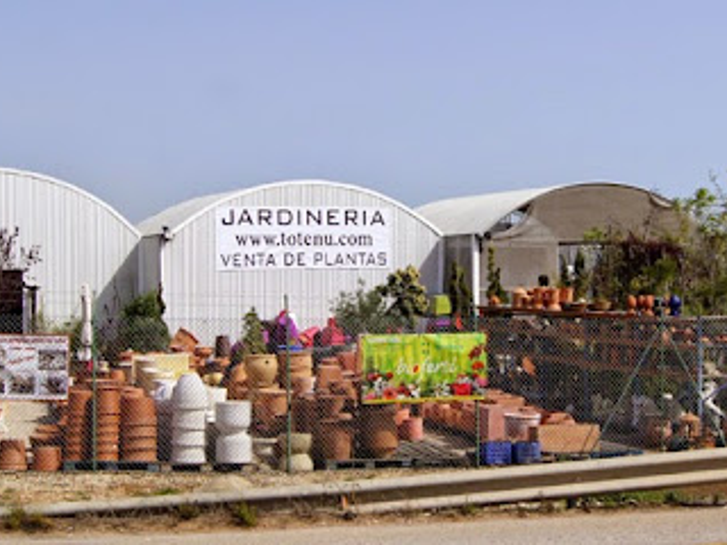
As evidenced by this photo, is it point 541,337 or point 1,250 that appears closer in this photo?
point 541,337

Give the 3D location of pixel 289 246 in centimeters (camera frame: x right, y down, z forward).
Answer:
(-178, -63, 3527)

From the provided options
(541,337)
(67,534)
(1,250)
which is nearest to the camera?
(67,534)

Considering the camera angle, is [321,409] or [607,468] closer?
[607,468]

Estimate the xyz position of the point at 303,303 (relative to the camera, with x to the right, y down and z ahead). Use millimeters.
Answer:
(-1447, 744, 35175)

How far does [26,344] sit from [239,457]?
2.56 m

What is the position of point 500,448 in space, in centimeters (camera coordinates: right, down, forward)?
(153, 196, 1593)

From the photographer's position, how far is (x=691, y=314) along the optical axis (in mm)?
22916

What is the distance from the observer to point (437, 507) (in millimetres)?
12055

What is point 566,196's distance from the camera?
36.9 meters

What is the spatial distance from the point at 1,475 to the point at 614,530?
7.00 metres

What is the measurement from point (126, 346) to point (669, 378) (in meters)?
13.6

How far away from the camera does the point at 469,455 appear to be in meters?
16.1

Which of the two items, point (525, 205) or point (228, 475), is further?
point (525, 205)

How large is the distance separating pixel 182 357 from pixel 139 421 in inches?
271

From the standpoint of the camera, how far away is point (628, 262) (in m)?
28.1

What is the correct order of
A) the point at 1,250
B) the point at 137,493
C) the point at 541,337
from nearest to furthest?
1. the point at 137,493
2. the point at 541,337
3. the point at 1,250

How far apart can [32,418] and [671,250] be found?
1287 centimetres

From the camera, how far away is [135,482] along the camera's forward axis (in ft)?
48.8

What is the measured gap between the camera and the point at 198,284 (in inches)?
1354

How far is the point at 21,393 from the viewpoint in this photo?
51.3 feet

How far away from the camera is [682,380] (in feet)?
58.7

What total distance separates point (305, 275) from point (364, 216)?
85.5 inches
